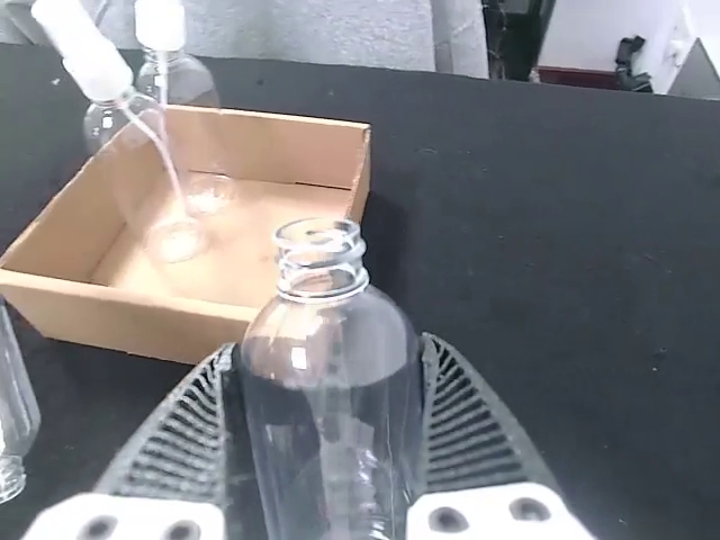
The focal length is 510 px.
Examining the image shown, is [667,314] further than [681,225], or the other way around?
[681,225]

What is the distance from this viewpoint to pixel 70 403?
0.833 feet

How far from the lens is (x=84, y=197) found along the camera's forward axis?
292 millimetres

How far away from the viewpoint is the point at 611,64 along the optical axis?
3.507 ft

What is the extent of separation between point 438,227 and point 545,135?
113 millimetres

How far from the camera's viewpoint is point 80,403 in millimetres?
254

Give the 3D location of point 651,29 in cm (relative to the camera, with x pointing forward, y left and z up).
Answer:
(94.1, -54.6, 43.2)

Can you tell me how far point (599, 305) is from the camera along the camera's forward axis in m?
0.267

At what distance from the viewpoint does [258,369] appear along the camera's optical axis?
10.9 centimetres

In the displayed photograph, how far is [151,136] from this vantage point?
0.265 m

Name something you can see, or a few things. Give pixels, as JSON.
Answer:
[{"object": "uncapped clear bottle", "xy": [324, 388]}]

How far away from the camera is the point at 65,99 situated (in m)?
0.423

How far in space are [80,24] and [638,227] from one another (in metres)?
0.300

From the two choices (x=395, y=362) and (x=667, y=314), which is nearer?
(x=395, y=362)

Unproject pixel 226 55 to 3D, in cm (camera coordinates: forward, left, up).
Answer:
(51.1, 12.8, 20.8)

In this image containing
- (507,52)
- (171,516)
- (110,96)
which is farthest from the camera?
(507,52)

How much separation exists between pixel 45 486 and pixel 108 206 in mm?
157

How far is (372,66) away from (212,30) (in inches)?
7.68
